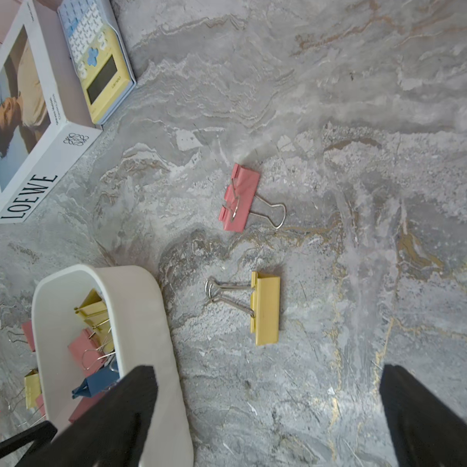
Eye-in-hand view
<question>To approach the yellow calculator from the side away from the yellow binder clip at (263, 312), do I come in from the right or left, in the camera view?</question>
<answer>Left</answer>
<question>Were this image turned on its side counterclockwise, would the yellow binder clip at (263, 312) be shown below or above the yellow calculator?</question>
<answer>Above</answer>
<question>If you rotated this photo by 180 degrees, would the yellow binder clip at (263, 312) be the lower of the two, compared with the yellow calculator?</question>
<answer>No</answer>
